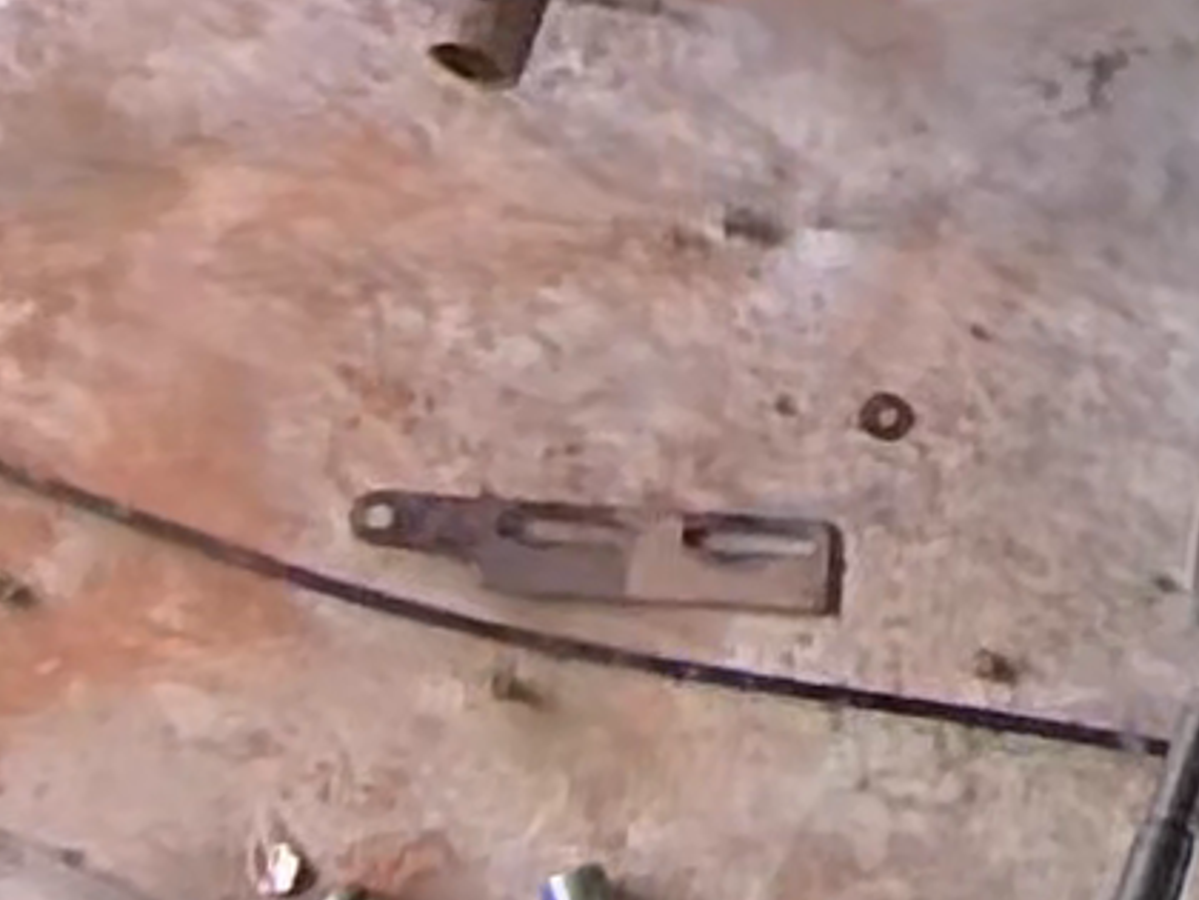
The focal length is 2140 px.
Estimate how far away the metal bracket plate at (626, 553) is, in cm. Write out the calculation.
Opposite edges: (353, 535), (844, 572)
Real size ≈ 17.8 cm
Apparent size = √((844 − 353)² + (572 − 535)²) = 492 px
Depth = focal length × real size ÷ apparent size = 2140 × 17.8 ÷ 492 = 77.4 cm
